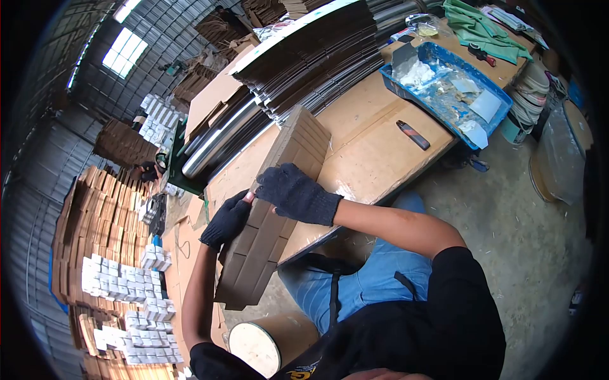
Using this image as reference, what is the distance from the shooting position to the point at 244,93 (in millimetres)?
625

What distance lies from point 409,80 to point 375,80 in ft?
0.396

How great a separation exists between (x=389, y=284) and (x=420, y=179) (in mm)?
921

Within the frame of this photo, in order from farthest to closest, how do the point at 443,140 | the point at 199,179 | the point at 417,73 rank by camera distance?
the point at 199,179
the point at 417,73
the point at 443,140

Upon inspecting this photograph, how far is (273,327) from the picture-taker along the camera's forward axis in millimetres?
805

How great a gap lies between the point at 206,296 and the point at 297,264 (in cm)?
46.8

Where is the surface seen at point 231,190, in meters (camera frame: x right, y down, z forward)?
(-0.261, -0.011, 0.710)

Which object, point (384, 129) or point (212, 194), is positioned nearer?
point (384, 129)

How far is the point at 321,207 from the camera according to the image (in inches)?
14.01

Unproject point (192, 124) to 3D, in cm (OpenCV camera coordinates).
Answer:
(-47.2, -30.2, 71.7)

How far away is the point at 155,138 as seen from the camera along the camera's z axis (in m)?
2.880

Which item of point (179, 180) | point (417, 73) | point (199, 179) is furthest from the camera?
point (199, 179)

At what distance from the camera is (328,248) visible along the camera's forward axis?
125.7 centimetres

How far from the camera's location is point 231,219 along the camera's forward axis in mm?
378

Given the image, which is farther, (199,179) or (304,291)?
(199,179)

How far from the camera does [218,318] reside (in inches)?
57.74

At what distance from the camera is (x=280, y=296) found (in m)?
1.308

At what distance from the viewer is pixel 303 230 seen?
492 millimetres

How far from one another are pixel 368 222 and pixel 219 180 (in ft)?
2.160

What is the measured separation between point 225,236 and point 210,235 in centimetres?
3.2

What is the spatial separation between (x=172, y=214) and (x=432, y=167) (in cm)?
347.7

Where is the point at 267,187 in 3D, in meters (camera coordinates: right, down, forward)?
(-0.065, -0.012, 0.385)
